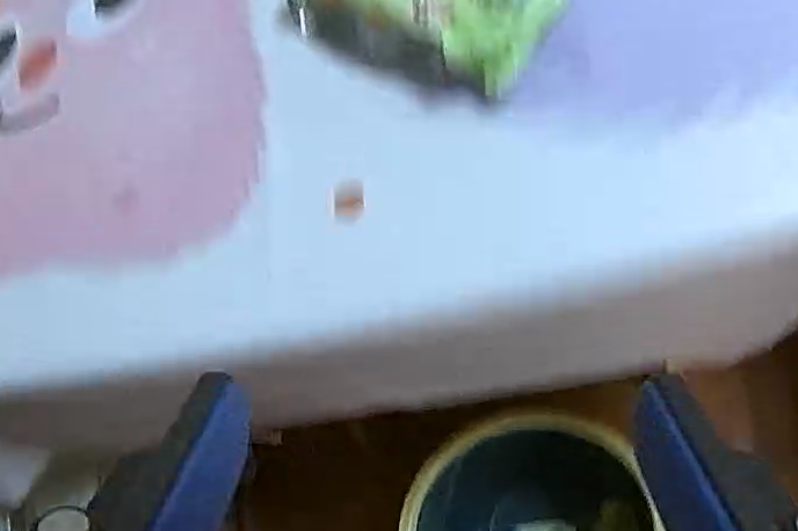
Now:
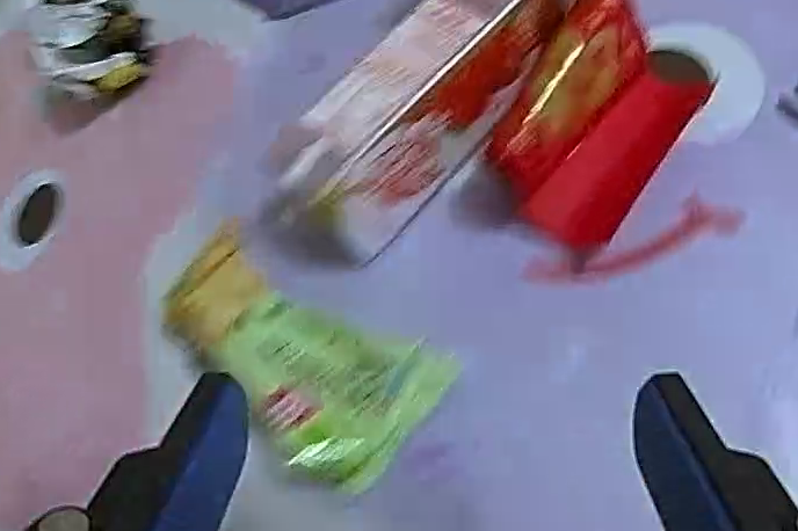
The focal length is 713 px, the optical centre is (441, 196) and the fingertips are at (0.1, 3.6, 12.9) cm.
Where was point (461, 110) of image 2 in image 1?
out of view
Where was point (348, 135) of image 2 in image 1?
out of view
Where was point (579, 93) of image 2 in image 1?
out of view
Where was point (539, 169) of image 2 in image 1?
out of view
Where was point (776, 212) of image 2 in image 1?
out of view
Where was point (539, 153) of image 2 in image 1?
out of view
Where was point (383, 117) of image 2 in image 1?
out of view
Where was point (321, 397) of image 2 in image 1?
[459, 5]
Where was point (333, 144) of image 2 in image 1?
out of view
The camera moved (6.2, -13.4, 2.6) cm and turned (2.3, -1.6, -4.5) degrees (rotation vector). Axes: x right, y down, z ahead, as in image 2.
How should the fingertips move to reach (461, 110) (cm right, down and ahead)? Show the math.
Same point in image 1: out of view, so can't triangulate
Depth: about 27.8 cm
Right of the camera = (x - centre x) * depth / focal length = (461 - 441) * 27.8 / 713 = 0.8 cm
Down from the camera = (y - centre y) * depth / focal length = (110 - 196) * 27.8 / 713 = -3.4 cm
Offset = (right, down, depth) - fingertips = (0.8, -3.4, 27.8) - (0.1, 3.6, 12.9) = (0.7, -7.0, 14.9) cm
Would the fingertips close on that exact spot? no
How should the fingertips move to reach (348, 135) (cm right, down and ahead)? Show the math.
Same point in image 1: out of view, so can't triangulate
Depth: about 25.8 cm
Right of the camera = (x - centre x) * depth / focal length = (348 - 441) * 25.8 / 713 = -3.4 cm
Down from the camera = (y - centre y) * depth / focal length = (135 - 196) * 25.8 / 713 = -2.2 cm
Offset = (right, down, depth) - fingertips = (-3.4, -2.2, 25.8) - (0.1, 3.6, 12.9) = (-3.5, -5.8, 12.9) cm
Would the fingertips close on that exact spot? no
